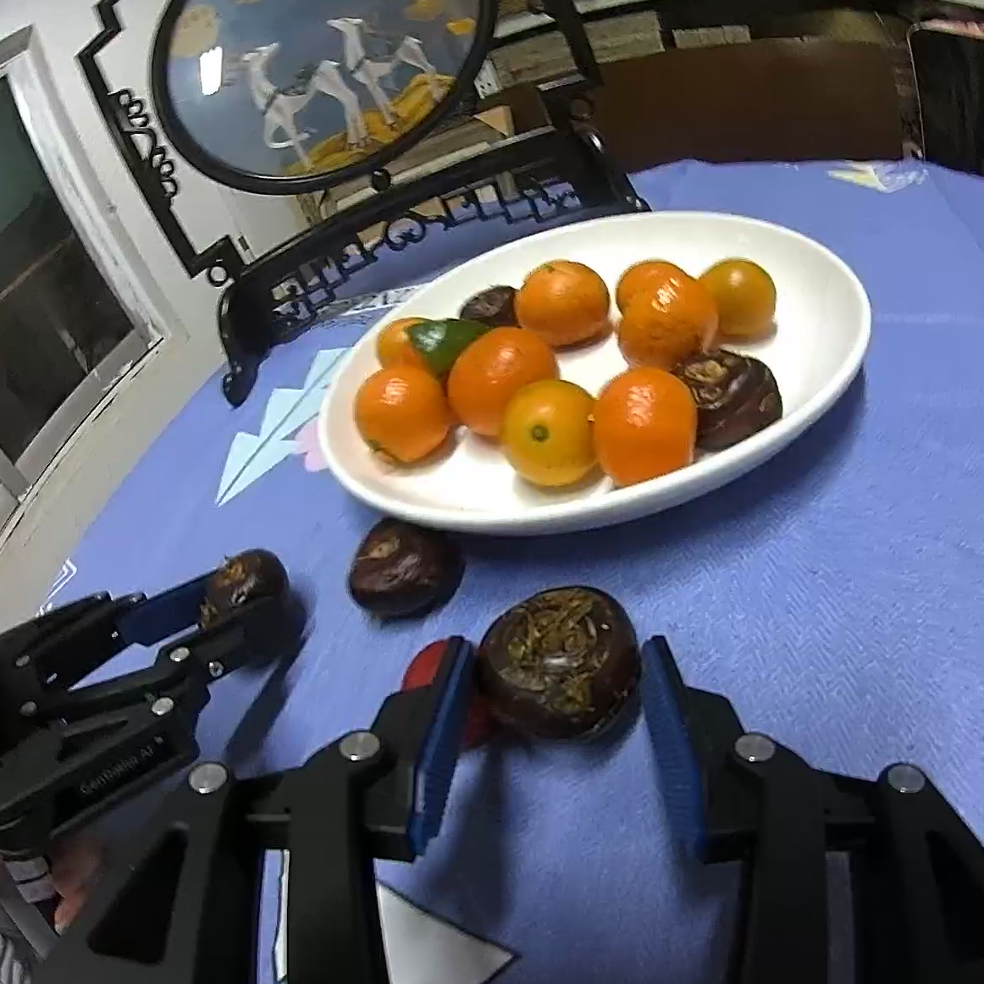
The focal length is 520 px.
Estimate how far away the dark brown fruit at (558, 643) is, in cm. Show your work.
True span ≈ 3.7 cm
Edges: (558, 588), (558, 739)
Apparent span = 739 - 588 = 151 px
Depth = focal length × true span / apparent span = 520 × 3.7 / 151 = 12.7 cm
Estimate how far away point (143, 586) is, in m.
0.257
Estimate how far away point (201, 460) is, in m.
0.341
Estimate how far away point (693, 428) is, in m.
0.147
